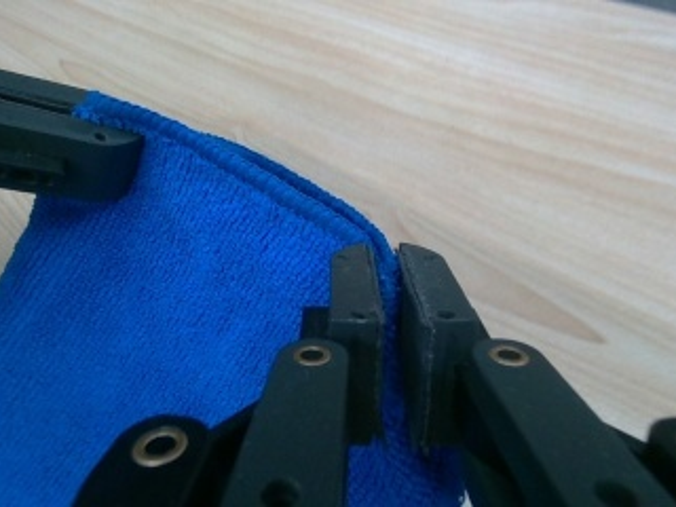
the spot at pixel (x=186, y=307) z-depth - 4.9 inches
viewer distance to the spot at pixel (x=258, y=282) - 4.5 inches
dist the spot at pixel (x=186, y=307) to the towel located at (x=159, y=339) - 0.4 inches
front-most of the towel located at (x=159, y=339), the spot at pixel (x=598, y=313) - The towel located at (x=159, y=339)
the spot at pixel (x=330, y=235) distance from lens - 4.1 inches
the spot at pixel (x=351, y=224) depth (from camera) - 4.1 inches
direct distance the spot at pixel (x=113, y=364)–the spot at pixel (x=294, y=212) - 2.6 inches
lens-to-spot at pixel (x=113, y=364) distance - 4.9 inches
